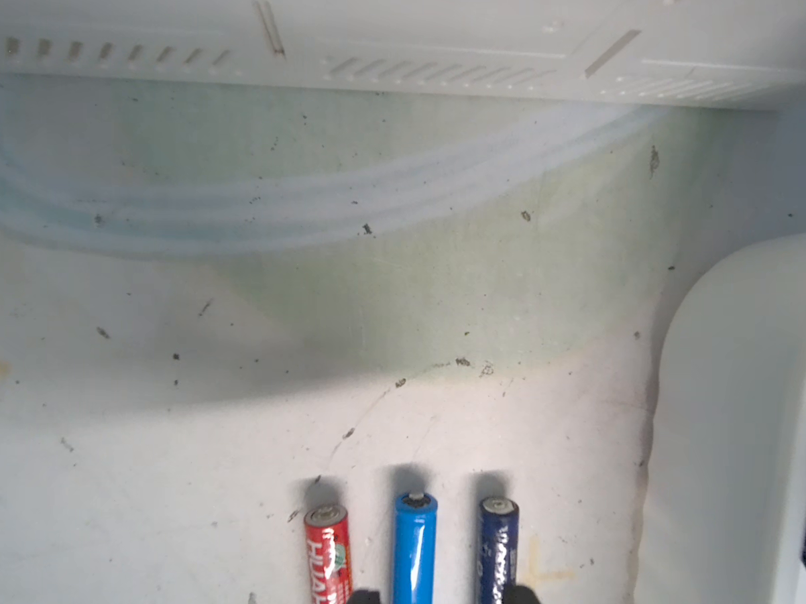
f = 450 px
In the gripper's forward direction, the gap from the tips to the dark blue battery located at x=497, y=549 measures 3.9 centimeters.
The camera sees the red battery located at x=327, y=521 at a depth of 13.7 centimeters.
The lateral offset of the dark blue battery located at x=497, y=549 from the gripper fingertips is 1.8 centimeters right.
